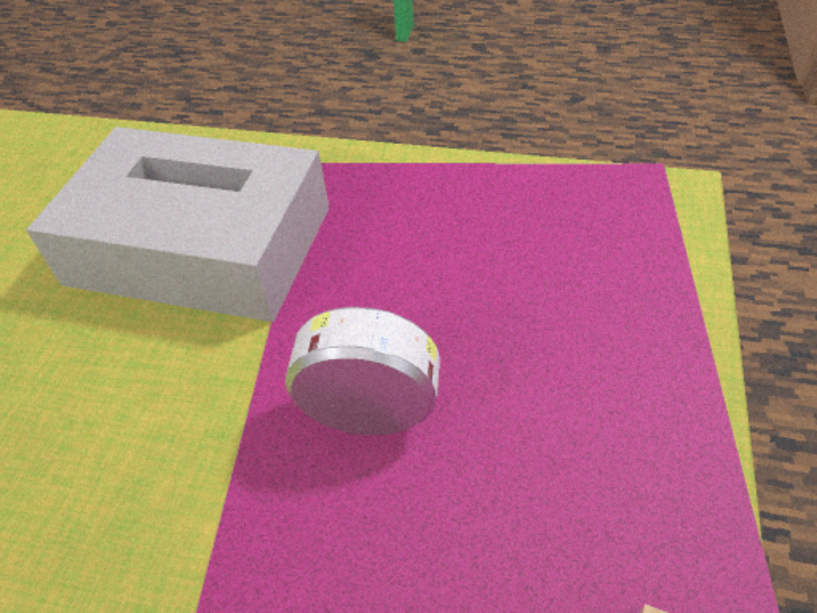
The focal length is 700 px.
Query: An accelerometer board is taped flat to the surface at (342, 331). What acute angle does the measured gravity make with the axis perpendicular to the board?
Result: about 9 deg
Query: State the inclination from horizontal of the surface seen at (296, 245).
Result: about 90 deg
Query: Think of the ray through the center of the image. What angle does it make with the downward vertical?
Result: about 41 deg
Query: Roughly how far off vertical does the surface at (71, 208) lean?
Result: about 90 deg
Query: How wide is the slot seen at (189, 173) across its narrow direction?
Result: about 2.4 centimeters
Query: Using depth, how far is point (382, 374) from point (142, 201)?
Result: about 23.7 centimeters
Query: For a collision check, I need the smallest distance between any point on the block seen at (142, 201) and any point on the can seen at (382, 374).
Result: about 6.5 centimeters
